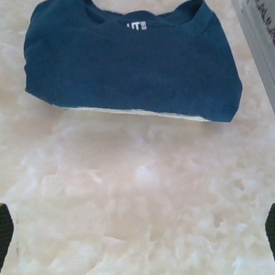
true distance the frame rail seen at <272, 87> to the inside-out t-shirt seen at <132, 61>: 22 cm
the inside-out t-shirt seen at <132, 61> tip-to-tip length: 24 cm
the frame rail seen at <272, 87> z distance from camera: 38 cm
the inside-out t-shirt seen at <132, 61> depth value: 28 cm
